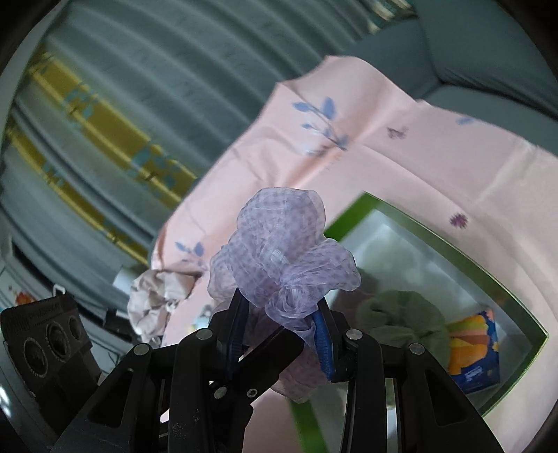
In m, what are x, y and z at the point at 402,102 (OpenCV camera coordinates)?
(0.330, -0.357, 0.411)

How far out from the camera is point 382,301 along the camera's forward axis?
173 millimetres

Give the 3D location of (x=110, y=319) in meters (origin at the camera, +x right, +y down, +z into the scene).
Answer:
(-1.129, 0.550, 1.057)

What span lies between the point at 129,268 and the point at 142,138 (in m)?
0.814

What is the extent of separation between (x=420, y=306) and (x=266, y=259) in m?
0.152

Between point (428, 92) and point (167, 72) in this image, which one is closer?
point (428, 92)

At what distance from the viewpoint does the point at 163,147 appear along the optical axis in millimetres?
899

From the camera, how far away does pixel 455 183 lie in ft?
0.747

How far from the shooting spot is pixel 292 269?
9.2cm

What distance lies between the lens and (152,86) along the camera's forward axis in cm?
70.3

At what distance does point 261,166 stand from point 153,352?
558 millimetres

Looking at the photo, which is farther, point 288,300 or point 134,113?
point 134,113

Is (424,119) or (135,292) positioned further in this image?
(135,292)

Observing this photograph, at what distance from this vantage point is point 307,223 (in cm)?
9.5

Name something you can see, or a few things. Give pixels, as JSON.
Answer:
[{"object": "green-rimmed box", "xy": [477, 278]}]

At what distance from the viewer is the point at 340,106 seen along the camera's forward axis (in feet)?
1.471

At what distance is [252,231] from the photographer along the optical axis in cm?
10.4

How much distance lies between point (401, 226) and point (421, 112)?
37.2 cm
